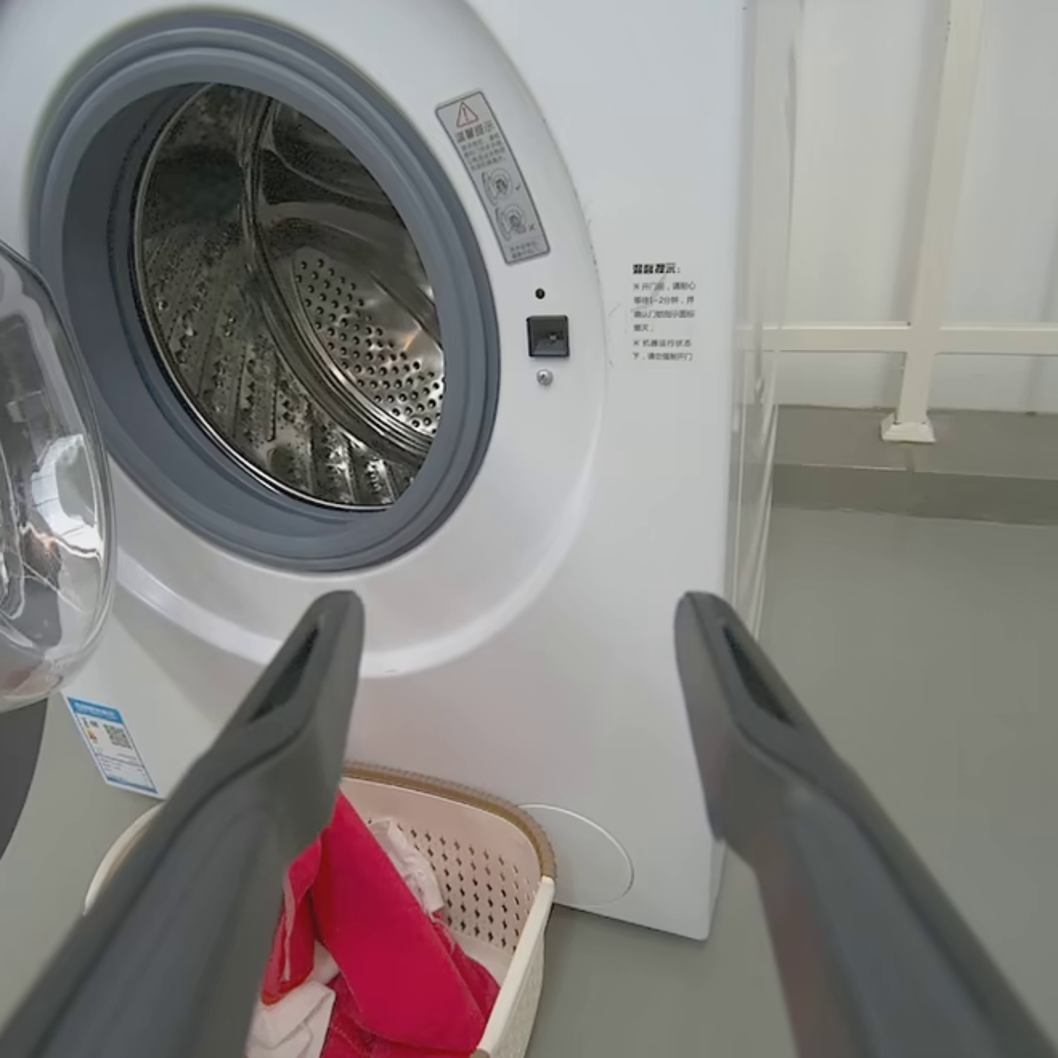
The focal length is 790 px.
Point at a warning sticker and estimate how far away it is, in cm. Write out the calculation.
Pixel: (469, 116)
Opposite edges: (458, 98), (532, 257)
Apparent span = √((532 - 458)² + (257 - 98)²) = 175 px
Real span ≈ 8.1 cm
Depth = focal length · real span / apparent span = 790 · 8.1 / 175 = 36.6 cm
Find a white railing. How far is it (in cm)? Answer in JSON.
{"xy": [925, 337], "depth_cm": 115.4}
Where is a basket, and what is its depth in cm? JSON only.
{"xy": [476, 835], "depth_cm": 57.9}
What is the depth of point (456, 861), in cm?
59.6
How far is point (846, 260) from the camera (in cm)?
124.5
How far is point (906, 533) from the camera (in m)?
1.14
